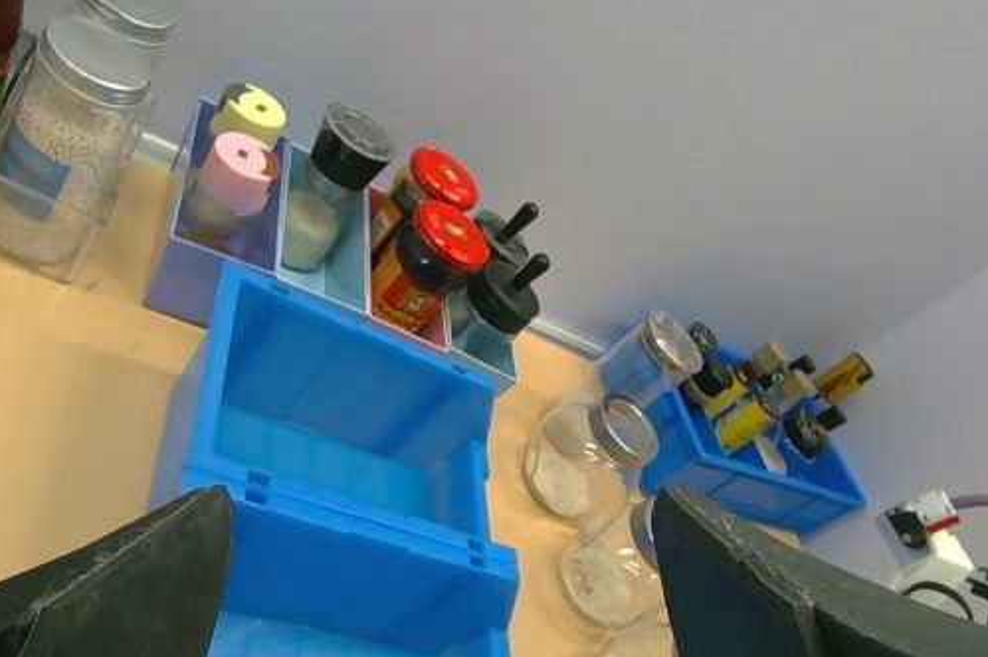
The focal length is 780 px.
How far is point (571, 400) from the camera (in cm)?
70.1
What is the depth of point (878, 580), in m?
0.910
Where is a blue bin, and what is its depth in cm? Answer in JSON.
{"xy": [305, 396], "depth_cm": 53.5}
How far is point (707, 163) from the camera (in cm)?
74.3
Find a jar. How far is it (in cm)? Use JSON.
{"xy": [589, 450], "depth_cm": 64.6}
